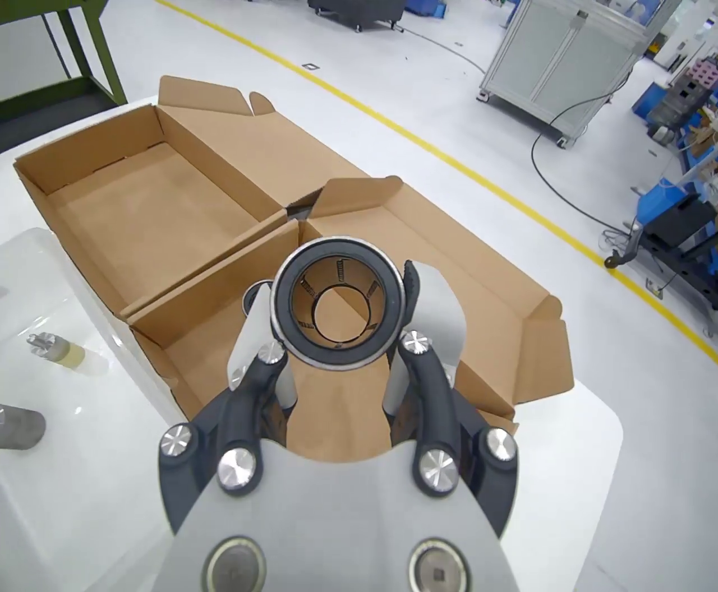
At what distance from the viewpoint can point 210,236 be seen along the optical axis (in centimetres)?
38.4

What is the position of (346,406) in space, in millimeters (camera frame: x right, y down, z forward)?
(-9, 137, 304)

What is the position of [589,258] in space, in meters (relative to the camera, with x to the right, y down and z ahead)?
(1.395, -0.161, 1.524)

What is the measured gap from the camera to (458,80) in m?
2.617

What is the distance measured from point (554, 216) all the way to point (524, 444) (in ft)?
6.063

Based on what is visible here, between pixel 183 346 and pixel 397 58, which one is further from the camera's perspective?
pixel 397 58

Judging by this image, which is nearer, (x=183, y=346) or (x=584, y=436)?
(x=183, y=346)

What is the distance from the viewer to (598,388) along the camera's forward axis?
3.597 feet

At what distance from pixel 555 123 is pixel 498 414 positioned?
2876 millimetres

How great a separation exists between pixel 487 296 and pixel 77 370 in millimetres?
548

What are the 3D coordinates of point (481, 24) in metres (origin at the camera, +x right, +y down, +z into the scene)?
(2.347, -4.809, 4.580)

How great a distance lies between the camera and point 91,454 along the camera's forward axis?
243 mm

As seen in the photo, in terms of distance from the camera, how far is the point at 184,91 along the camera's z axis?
449 mm

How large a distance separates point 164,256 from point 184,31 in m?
2.923

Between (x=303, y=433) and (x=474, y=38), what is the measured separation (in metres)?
5.652

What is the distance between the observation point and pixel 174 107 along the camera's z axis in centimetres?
43.4

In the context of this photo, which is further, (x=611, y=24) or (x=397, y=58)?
(x=397, y=58)

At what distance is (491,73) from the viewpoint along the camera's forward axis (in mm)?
2228

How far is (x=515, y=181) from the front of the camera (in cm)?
178.3

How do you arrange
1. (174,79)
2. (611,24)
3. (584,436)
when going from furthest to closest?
(611,24), (174,79), (584,436)

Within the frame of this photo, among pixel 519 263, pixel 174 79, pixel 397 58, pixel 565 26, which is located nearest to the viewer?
pixel 174 79

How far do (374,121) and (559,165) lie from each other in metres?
1.545

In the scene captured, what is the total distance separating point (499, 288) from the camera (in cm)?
44.5
